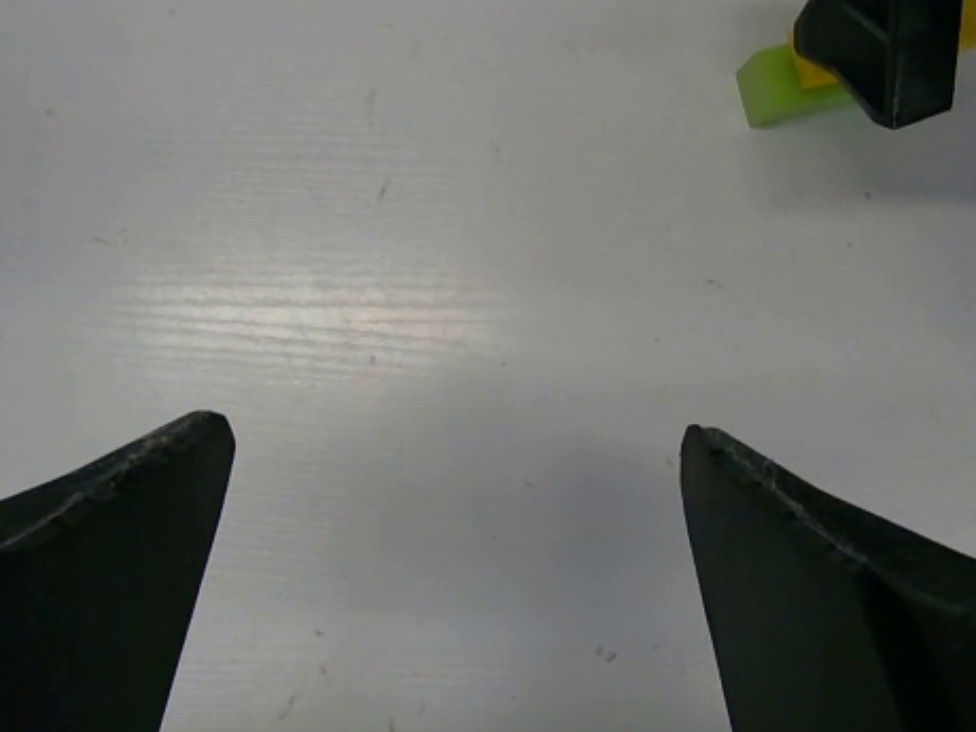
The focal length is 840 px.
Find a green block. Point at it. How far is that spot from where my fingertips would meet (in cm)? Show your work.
Where the fingertips would meet: at (449, 438), depth ≈ 14.9 cm
Green block: at (773, 94), depth ≈ 33.3 cm
Forward = object depth − fingertip depth = 33.3 − 14.9 = 18.4 cm
Right of the fingertips ≈ 12.2 cm
Down from the fingertips ≈ -11.7 cm
Total distance = √(forward² + right² + down²) = √(18.4² + 12.2² + (-11.7)²) = 25.0 cm
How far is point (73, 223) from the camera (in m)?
0.340
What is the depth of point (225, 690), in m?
0.336
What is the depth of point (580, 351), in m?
0.349
